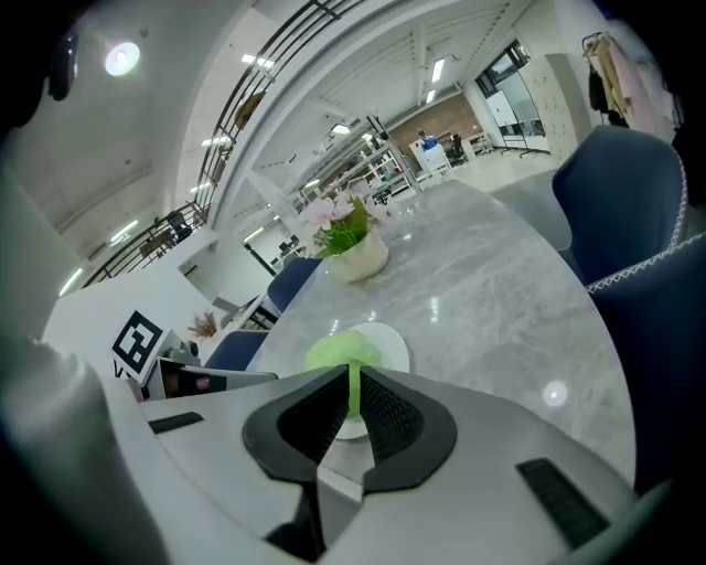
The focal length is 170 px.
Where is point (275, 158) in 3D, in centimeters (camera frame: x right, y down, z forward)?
(-165.3, -266.2, 277.4)

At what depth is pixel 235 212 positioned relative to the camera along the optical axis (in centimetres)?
370.0

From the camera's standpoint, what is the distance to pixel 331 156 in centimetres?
220.4

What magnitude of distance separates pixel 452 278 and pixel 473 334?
0.10m

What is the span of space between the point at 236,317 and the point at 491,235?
5.766 feet

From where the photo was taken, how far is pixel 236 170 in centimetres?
232.0

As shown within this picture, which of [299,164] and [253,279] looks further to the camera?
[253,279]

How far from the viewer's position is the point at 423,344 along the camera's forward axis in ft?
0.58

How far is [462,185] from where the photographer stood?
0.44 m

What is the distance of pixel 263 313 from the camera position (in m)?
1.25

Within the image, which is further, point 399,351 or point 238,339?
point 238,339

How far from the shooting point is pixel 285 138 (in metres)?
2.30

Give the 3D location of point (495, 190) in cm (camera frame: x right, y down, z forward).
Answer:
(227.1, -155.1, 199.4)

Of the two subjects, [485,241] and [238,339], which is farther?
[238,339]

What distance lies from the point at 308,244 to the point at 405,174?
2248 mm

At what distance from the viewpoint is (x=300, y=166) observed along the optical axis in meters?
2.09

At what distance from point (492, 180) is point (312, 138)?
3883mm

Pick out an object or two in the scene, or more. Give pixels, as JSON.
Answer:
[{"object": "vegetable", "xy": [343, 352]}]
